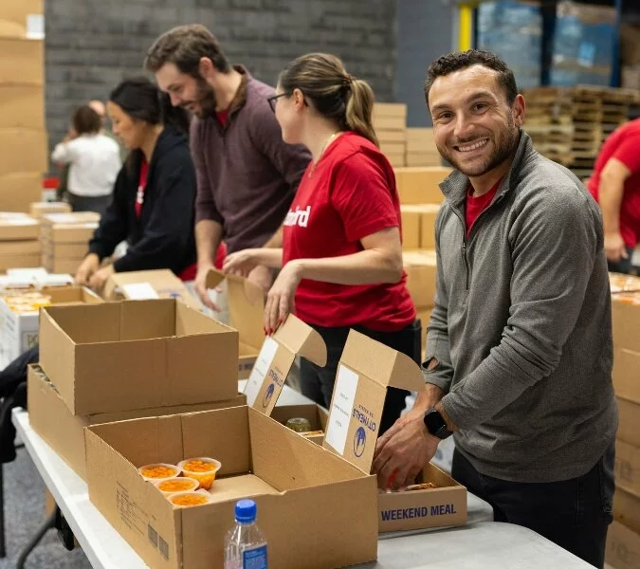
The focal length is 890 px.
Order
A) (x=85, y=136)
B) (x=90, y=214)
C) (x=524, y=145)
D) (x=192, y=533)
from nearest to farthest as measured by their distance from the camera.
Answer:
(x=192, y=533) → (x=524, y=145) → (x=90, y=214) → (x=85, y=136)

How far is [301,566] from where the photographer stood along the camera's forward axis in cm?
140

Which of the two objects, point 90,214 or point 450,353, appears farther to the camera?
point 90,214

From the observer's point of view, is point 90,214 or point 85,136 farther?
point 85,136

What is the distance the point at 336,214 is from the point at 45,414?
0.84m

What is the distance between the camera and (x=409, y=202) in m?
4.39

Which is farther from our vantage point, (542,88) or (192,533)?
(542,88)

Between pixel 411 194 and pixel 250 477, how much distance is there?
9.01 feet

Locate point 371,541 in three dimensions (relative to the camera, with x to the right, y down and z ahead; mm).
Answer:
(84, 421, 1460)

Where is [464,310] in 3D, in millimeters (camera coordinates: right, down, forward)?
(285, 51, 1763)

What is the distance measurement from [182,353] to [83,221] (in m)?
2.78

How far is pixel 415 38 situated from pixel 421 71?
38 cm

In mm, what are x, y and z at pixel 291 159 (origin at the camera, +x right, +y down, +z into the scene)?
(-90, -394, 2822)

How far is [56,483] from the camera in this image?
1815 millimetres

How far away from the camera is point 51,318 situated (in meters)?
2.16

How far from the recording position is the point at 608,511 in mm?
1793

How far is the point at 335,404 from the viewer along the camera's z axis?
1724 millimetres

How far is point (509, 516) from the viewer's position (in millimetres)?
1752

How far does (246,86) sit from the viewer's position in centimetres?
294

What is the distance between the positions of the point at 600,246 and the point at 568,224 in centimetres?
13

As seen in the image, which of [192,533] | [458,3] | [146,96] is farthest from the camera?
[458,3]

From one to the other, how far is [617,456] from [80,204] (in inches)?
216

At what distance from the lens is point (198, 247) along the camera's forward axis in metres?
3.24
